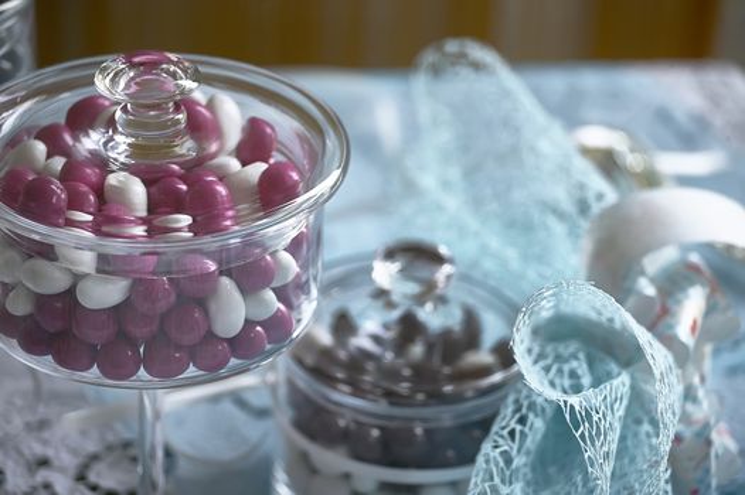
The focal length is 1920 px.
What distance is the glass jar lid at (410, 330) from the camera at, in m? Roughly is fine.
It's about 0.81 metres away.
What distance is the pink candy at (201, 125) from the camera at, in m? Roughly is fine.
It's about 0.72 metres away.
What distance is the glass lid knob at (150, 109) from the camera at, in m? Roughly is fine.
It's about 0.70 metres away.
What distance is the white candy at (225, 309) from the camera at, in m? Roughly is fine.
It's about 0.67 metres away.
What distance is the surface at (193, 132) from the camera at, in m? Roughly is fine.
It's about 0.72 metres away.
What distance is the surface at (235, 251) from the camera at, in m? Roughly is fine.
It's about 0.67 metres away.
